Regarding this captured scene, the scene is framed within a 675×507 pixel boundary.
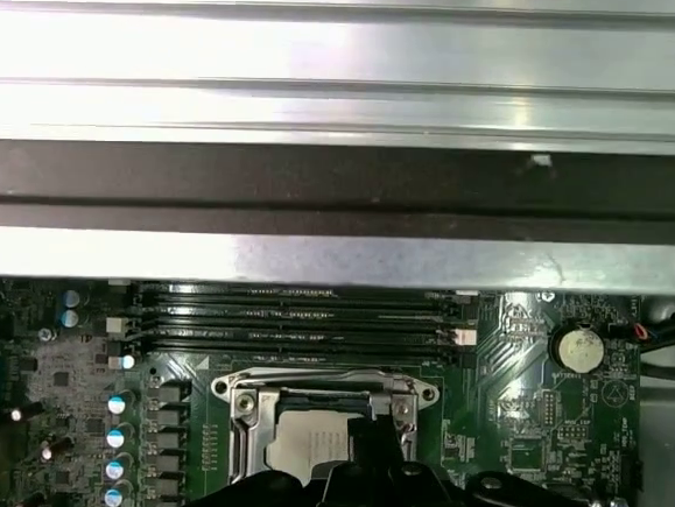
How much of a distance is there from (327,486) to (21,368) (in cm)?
18.1

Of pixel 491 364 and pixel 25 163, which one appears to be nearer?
pixel 25 163

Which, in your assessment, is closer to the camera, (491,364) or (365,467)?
(365,467)

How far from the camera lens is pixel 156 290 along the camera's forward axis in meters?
0.209

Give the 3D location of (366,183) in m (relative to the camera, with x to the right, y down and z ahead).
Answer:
(0.004, -0.009, 0.060)

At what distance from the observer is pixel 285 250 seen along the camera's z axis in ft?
0.200

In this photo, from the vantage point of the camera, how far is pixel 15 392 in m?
0.213

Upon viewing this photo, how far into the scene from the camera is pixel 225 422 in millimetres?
210

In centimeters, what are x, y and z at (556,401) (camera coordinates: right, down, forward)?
(9.9, 6.7, 20.6)

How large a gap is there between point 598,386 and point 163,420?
0.196 meters

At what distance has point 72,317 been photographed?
206 millimetres

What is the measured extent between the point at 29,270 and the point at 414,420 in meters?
0.174

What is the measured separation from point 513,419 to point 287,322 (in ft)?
0.365

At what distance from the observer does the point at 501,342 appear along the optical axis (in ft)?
0.680

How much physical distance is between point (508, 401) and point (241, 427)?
0.395 ft

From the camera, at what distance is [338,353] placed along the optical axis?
208 millimetres

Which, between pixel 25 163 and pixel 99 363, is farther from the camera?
pixel 99 363

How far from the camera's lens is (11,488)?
0.211 m

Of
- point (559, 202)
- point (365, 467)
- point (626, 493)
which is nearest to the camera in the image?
point (559, 202)

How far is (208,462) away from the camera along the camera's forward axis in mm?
209

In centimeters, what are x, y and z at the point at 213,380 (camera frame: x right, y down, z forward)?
(-5.6, 5.8, 21.0)

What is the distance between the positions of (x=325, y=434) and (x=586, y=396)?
0.119m

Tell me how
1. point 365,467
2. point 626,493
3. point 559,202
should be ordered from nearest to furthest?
point 559,202
point 365,467
point 626,493
